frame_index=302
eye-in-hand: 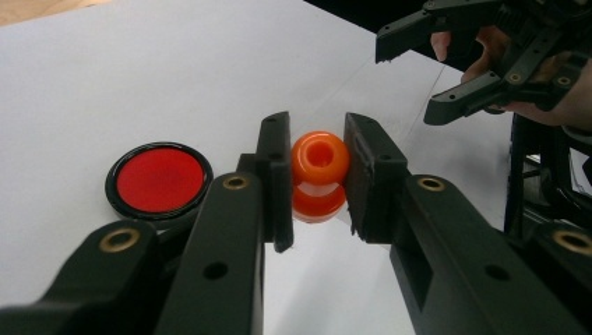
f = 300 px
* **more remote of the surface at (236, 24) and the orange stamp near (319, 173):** The surface at (236, 24).
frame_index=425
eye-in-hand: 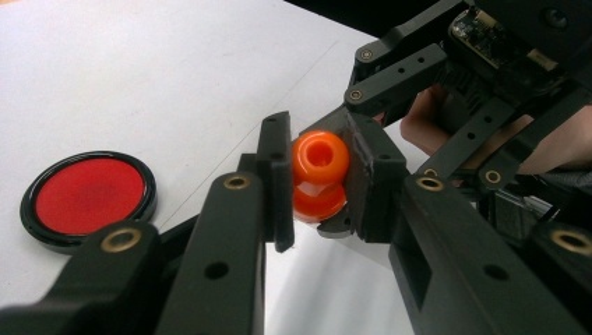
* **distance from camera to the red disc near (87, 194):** 17.7 centimeters.
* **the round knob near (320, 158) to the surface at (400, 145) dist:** 20.9 centimeters.
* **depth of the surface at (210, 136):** 24.6 centimeters.
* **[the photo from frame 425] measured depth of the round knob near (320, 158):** 10.5 centimeters.
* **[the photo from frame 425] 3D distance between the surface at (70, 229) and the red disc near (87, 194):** 2.3 centimeters.
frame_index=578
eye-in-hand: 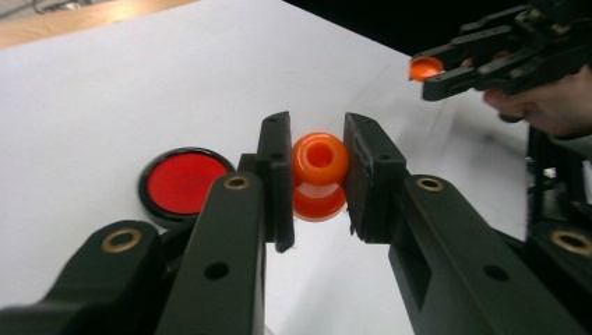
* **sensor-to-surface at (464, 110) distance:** 39.7 centimeters.
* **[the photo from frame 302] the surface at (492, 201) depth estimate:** 28.1 centimeters.
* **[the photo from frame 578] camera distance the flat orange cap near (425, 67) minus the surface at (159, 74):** -4.9 centimeters.
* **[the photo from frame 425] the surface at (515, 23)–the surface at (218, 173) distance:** 18.8 centimeters.
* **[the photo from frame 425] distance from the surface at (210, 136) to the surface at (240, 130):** 2.7 centimeters.
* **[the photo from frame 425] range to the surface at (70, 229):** 16.2 centimeters.
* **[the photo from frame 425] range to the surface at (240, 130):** 25.9 centimeters.
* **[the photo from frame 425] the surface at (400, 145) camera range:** 29.2 centimeters.
